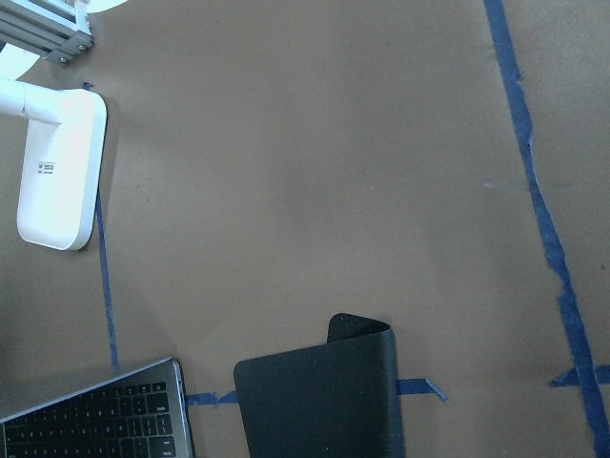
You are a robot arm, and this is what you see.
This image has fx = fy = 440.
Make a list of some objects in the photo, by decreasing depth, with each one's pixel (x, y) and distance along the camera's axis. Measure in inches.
1. white desk lamp: [62, 162], 18.1 in
2. blue tape: [107, 292], 17.6 in
3. metal aluminum frame: [56, 31], 17.4 in
4. laptop: [127, 412], 16.0 in
5. black folded mouse pad: [337, 398], 12.1 in
6. blue tape: [408, 386], 11.5 in
7. blue tape: [555, 254], 10.1 in

